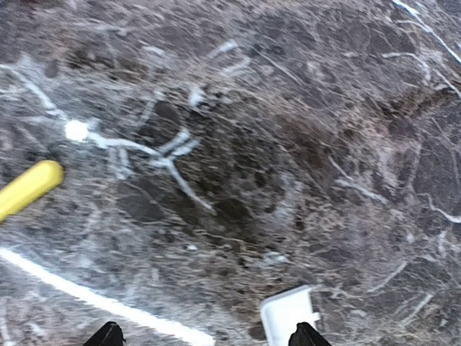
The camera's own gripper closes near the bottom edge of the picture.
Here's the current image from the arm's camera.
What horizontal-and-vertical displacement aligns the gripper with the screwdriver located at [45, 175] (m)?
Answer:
left 0.108 m; up 0.029 m
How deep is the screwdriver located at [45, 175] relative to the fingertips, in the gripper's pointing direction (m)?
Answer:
0.092 m
